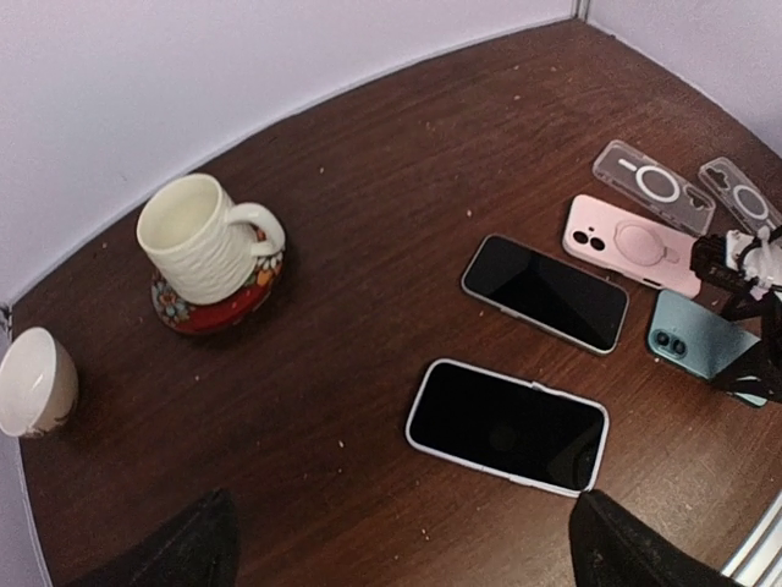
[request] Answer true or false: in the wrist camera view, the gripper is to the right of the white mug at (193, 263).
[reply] true
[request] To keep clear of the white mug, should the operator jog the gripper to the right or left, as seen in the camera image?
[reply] right
